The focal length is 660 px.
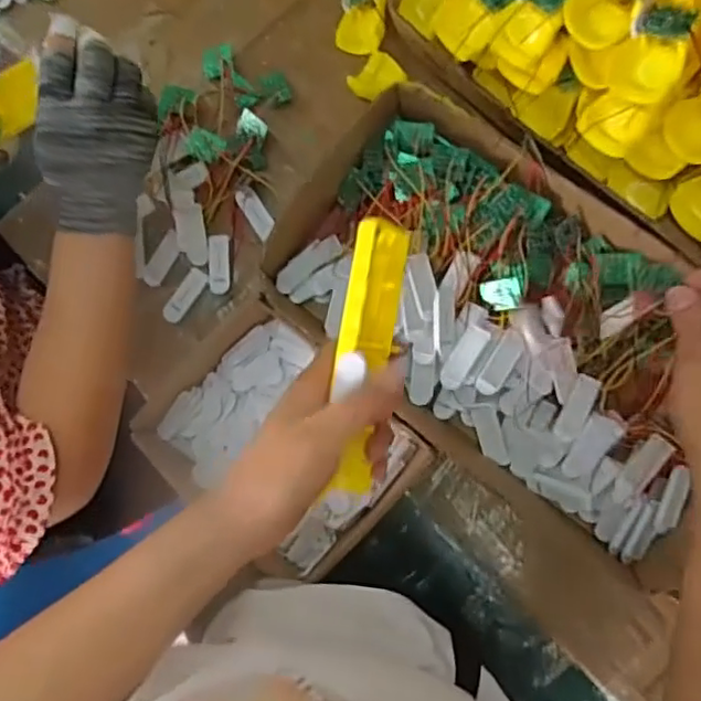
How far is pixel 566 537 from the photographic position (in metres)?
0.59

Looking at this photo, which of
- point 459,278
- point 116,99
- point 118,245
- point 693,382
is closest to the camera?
point 693,382

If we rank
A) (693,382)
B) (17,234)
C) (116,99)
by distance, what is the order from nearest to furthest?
(693,382)
(116,99)
(17,234)

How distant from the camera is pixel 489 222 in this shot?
0.55 m

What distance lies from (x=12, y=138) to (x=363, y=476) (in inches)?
15.37

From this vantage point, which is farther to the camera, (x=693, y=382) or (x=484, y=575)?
(x=484, y=575)

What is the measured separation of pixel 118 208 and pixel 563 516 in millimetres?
451

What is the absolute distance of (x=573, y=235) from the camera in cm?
56.2

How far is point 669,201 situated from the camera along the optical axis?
542 mm

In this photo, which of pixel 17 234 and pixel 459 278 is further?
pixel 17 234

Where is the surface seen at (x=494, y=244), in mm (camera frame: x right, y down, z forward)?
(119, -88, 552)

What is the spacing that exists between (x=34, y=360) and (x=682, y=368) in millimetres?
450

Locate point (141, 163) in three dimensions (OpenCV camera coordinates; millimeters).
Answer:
(-158, -141, 497)

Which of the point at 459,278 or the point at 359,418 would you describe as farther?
the point at 459,278

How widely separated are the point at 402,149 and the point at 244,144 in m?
0.15

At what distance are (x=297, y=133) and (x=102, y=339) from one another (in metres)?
0.28

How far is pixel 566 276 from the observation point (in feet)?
1.87

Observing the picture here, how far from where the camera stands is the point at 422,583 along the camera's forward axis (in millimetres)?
606

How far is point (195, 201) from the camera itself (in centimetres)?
62.2

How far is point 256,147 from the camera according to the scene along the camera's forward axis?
0.62 metres

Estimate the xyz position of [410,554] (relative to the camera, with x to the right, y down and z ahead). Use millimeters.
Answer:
(55, 188, 609)

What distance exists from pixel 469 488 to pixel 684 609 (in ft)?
0.79

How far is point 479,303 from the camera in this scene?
570mm
